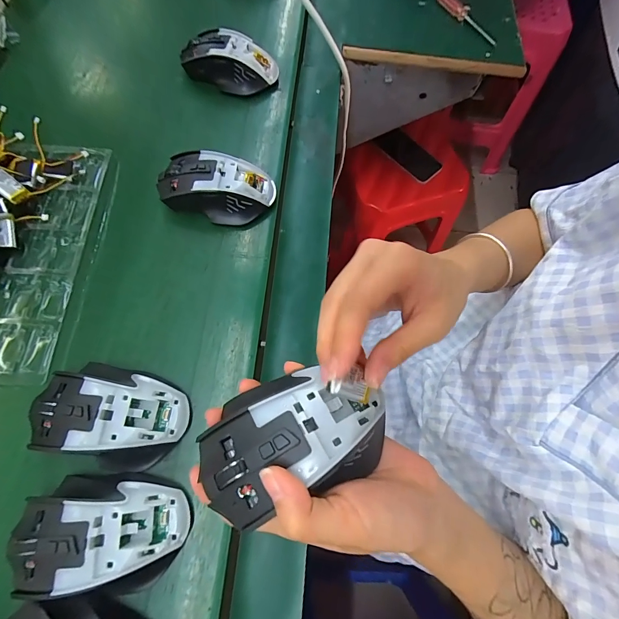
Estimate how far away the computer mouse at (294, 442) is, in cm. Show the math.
Edge pixels: (199, 482), (382, 396)
Physical span ≈ 11.6 cm
Span in the image = √((382 - 199)² + (482 - 396)²) = 202 px
Focal length ≈ 340 px
Depth = focal length × physical span / span in the image = 340 × 11.6 / 202 = 19.5 cm
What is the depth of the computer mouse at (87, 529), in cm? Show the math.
Edge pixels: (8, 542), (191, 528)
Physical span ≈ 12.8 cm
Span in the image = √((191 - 8)² + (542 - 528)²) = 184 px
Depth = focal length × physical span / span in the image = 340 × 12.8 / 184 = 23.7 cm
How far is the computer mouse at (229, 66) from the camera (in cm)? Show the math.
Edge pixels: (187, 43), (278, 81)
Physical span ≈ 11.8 cm
Span in the image = √((278 - 187)² + (81 - 43)²) = 99 px
Depth = focal length × physical span / span in the image = 340 × 11.8 / 99 = 40.5 cm
